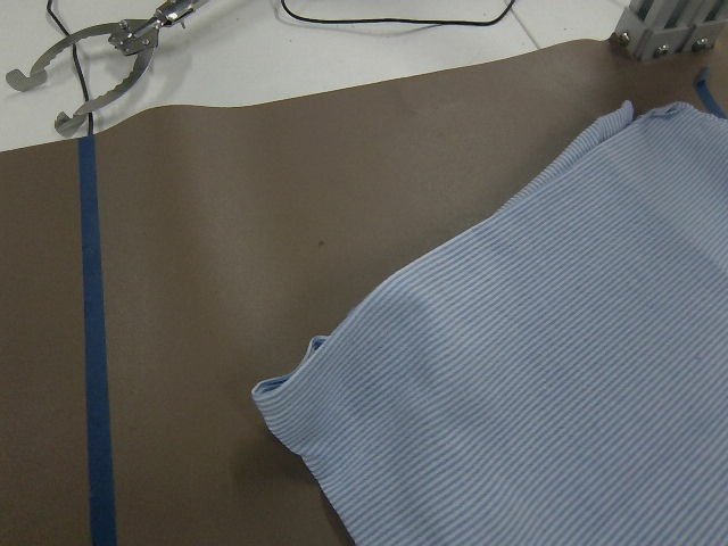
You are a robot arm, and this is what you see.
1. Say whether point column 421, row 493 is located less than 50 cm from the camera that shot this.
Yes.
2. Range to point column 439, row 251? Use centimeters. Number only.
27.2
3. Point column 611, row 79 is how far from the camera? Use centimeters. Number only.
36.0
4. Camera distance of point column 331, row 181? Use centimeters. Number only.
31.1
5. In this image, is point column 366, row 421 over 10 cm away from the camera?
Yes.
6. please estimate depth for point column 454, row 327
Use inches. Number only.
10.1
